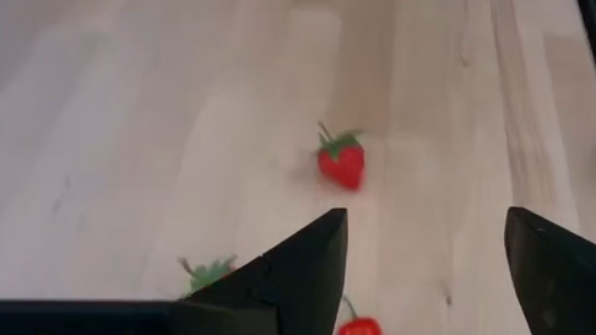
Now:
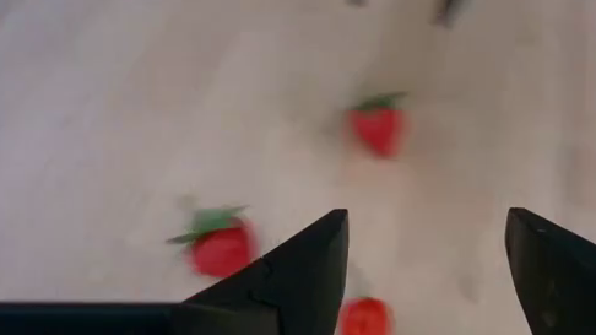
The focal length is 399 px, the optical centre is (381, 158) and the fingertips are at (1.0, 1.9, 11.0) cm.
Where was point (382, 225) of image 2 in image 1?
[362, 251]
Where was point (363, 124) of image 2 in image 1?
[331, 163]
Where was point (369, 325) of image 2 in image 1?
out of view
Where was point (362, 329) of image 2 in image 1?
out of view
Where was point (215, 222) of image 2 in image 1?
[209, 277]
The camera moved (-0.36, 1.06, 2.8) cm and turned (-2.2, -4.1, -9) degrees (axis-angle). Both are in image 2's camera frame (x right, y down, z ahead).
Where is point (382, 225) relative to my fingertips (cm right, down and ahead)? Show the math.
In image 1: (362, 251)
Lens distortion: small
Without the rotation = (362, 251) rotated by (2.2, 4.1, 9) degrees = (378, 233)
Parallax in y = 233 - 225 = 8 px, too small to triangulate
Estimated depth ≈ 23.0 cm
Right of the camera = (x - centre x) · depth / focal length = (382 - 381) · 23.0 / 399 = 0.1 cm
Down from the camera = (y - centre y) · depth / focal length = (225 - 158) · 23.0 / 399 = 3.9 cm
Offset = (right, down, depth) - fingertips = (0.1, 3.9, 23.0) - (1.0, 1.9, 11.0) = (-0.9, 2.0, 12.0) cm
Between the fingers? no
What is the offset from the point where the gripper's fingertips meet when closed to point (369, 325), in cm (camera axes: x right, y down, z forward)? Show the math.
In image 1: out of view, so can't triangulate
Estimated depth ≈ 18.9 cm
Right of the camera = (x - centre x) · depth / focal length = (369 - 381) · 18.9 / 399 = -0.6 cm
Down from the camera = (y - centre y) · depth / focal length = (325 - 158) · 18.9 / 399 = 7.9 cm
Offset = (right, down, depth) - fingertips = (-0.6, 7.9, 18.9) - (1.0, 1.9, 11.0) = (-1.6, 6.0, 7.9) cm
Between the fingers? no
